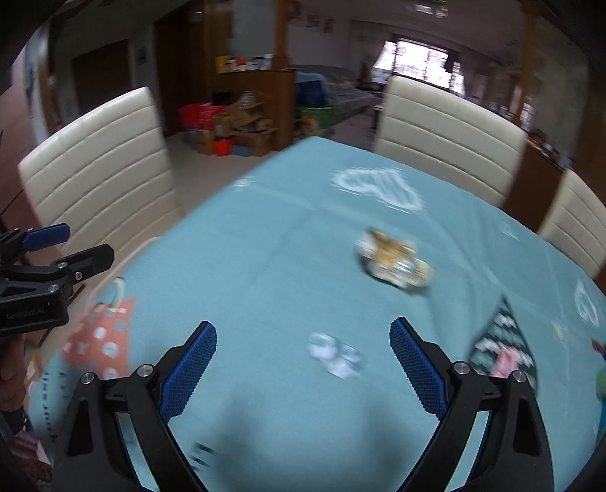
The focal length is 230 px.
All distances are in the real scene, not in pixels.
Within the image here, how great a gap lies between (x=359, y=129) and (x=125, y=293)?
3440 mm

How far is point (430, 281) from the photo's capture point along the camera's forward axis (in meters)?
0.247

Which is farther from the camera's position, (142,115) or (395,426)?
(142,115)

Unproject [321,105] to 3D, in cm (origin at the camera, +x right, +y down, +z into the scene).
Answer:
(21.3, -173.8, 226.2)

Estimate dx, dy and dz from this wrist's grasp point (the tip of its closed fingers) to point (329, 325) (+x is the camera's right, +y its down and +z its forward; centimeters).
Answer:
(2.4, 2.8, 8.1)

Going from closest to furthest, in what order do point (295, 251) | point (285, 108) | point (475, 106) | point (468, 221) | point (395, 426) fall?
point (395, 426), point (295, 251), point (468, 221), point (475, 106), point (285, 108)

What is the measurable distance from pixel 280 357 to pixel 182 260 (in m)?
0.164

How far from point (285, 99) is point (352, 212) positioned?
2.056 m

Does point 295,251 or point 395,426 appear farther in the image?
point 295,251

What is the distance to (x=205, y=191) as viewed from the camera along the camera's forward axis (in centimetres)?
169.8

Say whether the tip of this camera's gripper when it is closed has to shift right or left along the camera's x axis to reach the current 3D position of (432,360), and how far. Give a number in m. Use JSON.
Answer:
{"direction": "right", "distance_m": 0.048}

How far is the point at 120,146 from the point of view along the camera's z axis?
384 millimetres

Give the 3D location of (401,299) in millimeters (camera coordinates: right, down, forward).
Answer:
(105, 45, 230)

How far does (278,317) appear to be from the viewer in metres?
0.214

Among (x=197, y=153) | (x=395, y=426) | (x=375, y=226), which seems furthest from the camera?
(x=197, y=153)

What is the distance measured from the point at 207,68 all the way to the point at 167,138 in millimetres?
1463

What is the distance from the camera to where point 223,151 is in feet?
6.896

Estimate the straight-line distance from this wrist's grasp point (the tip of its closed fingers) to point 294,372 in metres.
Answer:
0.079

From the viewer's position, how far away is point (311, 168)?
408 millimetres

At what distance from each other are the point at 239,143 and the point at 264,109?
0.429 m

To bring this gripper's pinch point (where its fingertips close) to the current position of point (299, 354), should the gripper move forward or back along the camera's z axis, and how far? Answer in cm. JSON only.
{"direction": "forward", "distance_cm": 6.1}

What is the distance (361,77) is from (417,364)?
622.7cm

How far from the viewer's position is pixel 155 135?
0.447 m

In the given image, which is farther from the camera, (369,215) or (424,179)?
(424,179)

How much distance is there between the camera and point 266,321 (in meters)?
0.210

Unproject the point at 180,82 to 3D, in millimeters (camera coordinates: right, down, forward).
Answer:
(-1780, -2548, 2328)

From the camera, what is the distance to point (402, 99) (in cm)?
44.8
